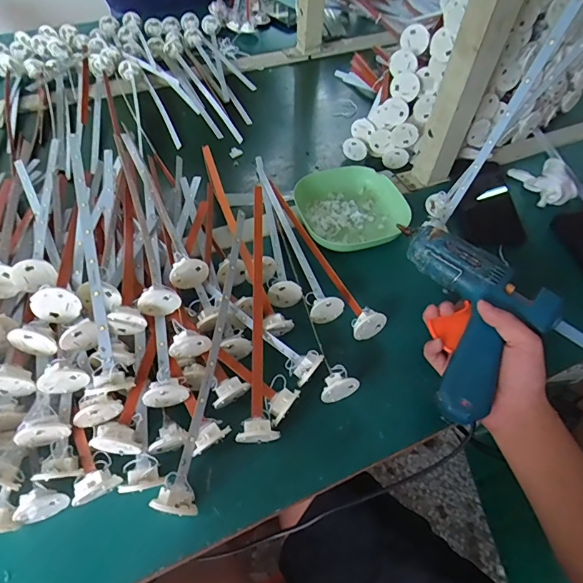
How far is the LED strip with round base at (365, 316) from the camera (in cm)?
50.8
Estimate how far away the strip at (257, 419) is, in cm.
43.0
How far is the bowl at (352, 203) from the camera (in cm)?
54.2
